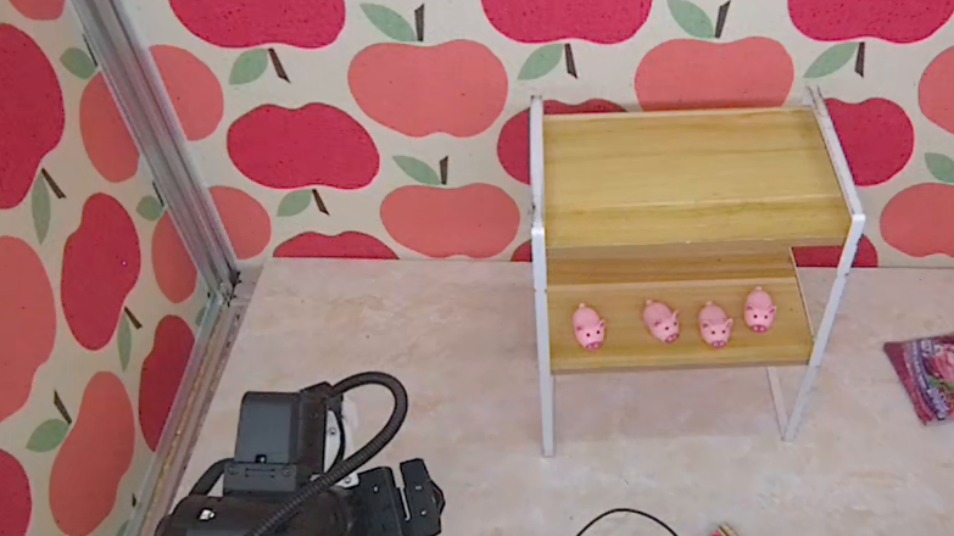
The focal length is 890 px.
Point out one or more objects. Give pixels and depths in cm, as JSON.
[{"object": "wooden two-tier shelf", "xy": [669, 243], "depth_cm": 80.0}, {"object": "pink square toy", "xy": [664, 324], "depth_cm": 93.4}, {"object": "purple candy bag", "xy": [944, 375], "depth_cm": 108.7}]
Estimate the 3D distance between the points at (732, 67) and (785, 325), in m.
0.32
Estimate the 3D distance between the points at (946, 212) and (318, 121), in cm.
82.0
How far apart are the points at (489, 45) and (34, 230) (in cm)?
50.9
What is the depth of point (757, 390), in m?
1.11
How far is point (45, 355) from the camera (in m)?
0.89
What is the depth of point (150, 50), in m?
1.01
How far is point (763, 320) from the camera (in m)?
0.95
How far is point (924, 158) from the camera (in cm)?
114.5
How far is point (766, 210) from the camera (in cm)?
82.4
